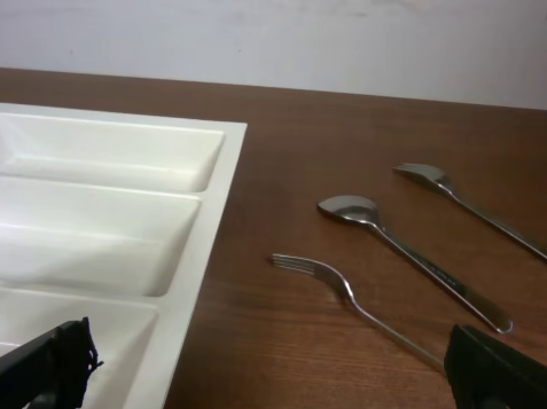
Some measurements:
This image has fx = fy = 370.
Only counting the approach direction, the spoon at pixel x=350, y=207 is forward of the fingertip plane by ten inches.
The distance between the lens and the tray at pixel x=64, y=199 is twelve inches.
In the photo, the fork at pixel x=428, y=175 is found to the right of the gripper.
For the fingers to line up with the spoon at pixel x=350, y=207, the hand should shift three inches right.
